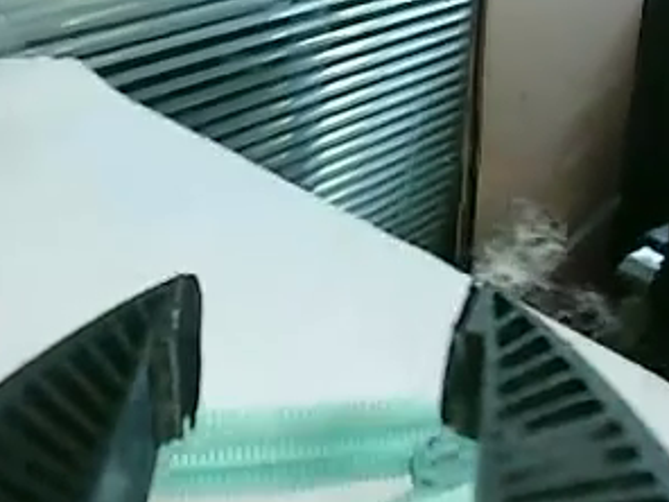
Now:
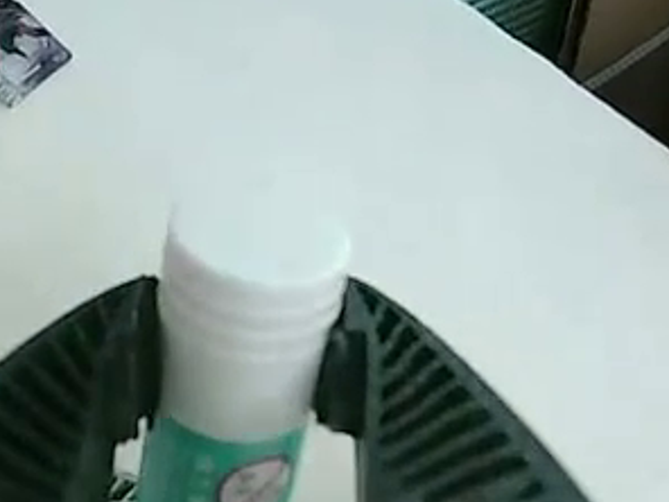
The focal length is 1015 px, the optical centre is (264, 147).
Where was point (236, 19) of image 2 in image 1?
[121, 240]
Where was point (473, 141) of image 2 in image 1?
[364, 329]
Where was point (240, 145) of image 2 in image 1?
hidden
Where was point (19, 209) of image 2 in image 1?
out of view
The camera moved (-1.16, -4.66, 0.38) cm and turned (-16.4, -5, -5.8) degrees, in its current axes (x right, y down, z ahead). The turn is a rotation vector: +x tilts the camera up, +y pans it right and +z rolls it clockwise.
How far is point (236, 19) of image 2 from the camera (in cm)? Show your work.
Same point in image 1: (121, 240)
Lens distortion: small
With the camera's turn undone = (121, 240) rotated by (16.4, 5, 5.8) degrees = (215, -63)
Shift in y = -63 - 19 = -82 px
Pixels from centre = -63 - 147 = -210 px
Depth = (focal length · move down - pixels from centre · move ahead) / shift = (1015 · (-4.66) - (-210) · 0.38) / (-82) = (-4729.9 - (-79.8)) / (-82) = -4650.1 / (-82) = 56.7 cm
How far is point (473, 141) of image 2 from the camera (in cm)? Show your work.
Same point in image 1: (364, 329)
Lens distortion: small
With the camera's turn undone = (364, 329) rotated by (16.4, 5, 5.8) degrees = (449, 51)
Shift in y = 51 - 141 = -90 px
Pixels from centre = 51 - 147 = -96 px
Depth = (focal length · move down - pixels from centre · move ahead) / shift = (1015 · (-4.66) - (-96) · 0.38) / (-90) = (-4729.9 - (-36.48)) / (-90) = -4693.42 / (-90) = 52.1 cm
